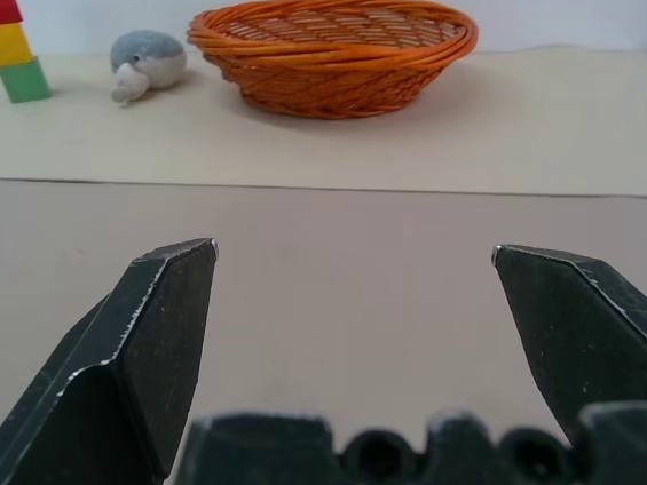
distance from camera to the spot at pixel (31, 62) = 46.5 cm
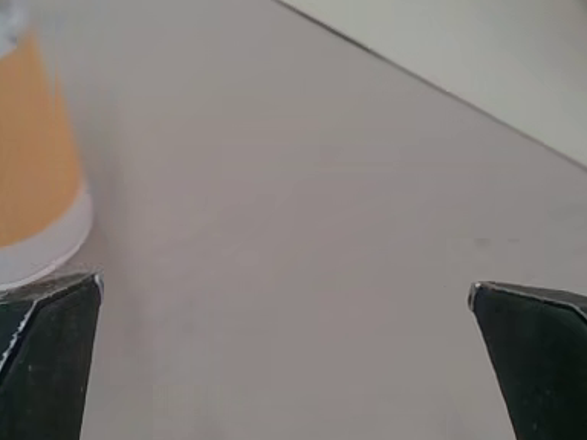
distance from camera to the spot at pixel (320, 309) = 21.4 cm
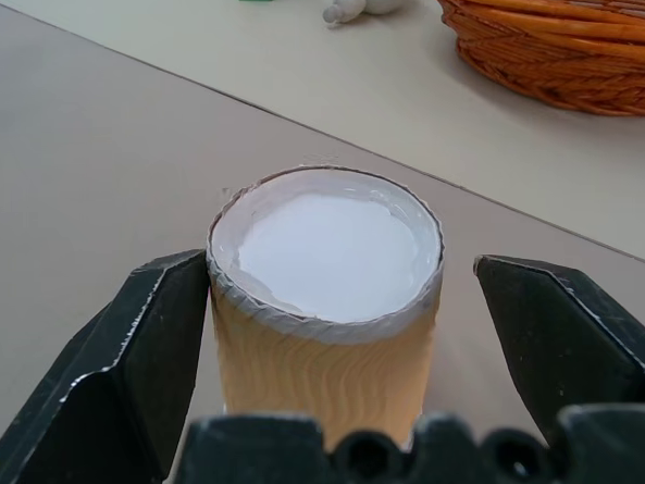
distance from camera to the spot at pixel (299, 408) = 9.2 cm
